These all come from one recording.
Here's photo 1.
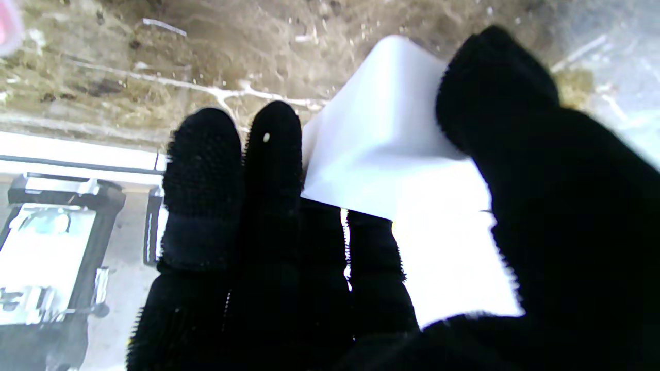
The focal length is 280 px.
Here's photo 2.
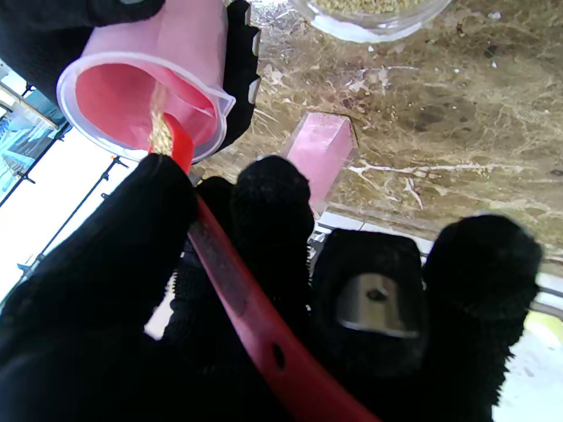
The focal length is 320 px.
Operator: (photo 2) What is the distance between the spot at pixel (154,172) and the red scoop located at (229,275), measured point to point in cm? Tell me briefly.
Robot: Straight line: 3.3 cm.
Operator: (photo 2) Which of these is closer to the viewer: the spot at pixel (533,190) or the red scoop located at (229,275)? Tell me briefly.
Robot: The red scoop located at (229,275), it seems.
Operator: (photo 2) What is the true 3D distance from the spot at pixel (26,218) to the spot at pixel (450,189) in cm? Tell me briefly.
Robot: It's about 265.4 cm.
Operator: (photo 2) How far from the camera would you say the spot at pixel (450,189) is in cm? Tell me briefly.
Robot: That's 37.0 cm.
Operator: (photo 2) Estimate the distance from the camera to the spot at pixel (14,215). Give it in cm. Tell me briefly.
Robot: Depth: 208.6 cm.
